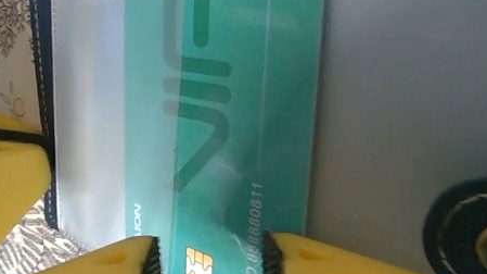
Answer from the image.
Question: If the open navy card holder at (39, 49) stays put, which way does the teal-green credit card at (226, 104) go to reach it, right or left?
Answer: left

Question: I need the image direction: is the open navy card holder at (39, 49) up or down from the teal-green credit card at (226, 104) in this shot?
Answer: up

